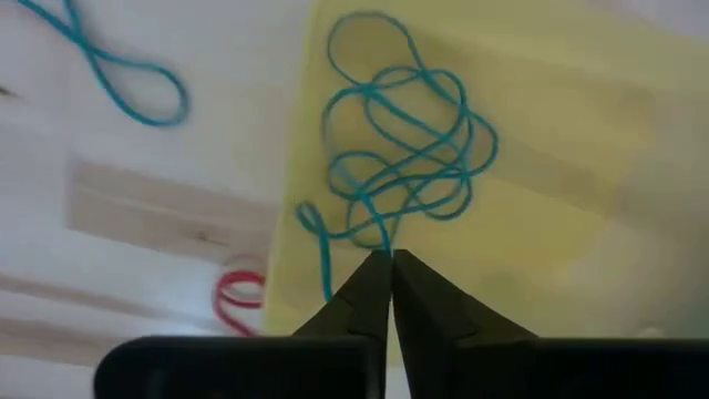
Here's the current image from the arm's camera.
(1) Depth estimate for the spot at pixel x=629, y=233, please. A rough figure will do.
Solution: Roughly 208 millimetres from the viewpoint.
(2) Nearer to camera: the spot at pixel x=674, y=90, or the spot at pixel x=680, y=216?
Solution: The spot at pixel x=674, y=90 is in front.
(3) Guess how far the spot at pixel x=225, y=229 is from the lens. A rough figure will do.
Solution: Looks like 177 millimetres.
